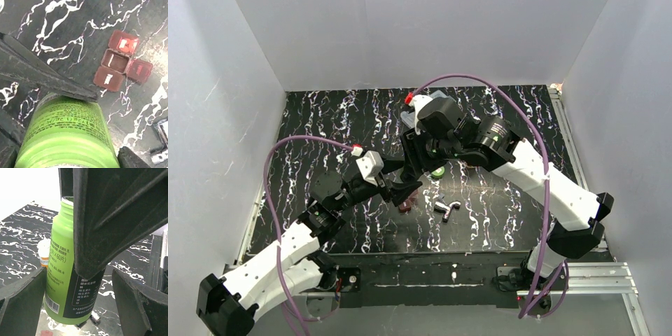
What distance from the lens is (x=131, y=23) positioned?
452 mm

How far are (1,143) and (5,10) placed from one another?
0.227 metres

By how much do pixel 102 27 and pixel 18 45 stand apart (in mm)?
282

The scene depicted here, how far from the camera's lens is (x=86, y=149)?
114 millimetres

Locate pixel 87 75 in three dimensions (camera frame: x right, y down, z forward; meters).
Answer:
(0.005, -0.012, 0.464)

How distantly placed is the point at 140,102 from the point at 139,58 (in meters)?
0.067

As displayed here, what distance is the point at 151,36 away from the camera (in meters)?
0.446

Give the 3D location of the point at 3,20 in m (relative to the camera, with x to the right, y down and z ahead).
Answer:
(-0.137, -0.106, 0.492)

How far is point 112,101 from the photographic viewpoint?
456mm

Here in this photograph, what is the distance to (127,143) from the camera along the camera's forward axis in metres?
0.451

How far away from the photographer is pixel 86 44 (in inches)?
18.30

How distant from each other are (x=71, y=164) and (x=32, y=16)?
410mm

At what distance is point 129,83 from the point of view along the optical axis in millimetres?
452

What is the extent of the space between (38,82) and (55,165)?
59mm

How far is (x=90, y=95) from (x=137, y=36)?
0.305 metres

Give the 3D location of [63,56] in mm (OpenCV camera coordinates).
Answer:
(-34, -44, 471)

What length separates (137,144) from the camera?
0.448 meters

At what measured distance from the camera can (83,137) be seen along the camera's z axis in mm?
121
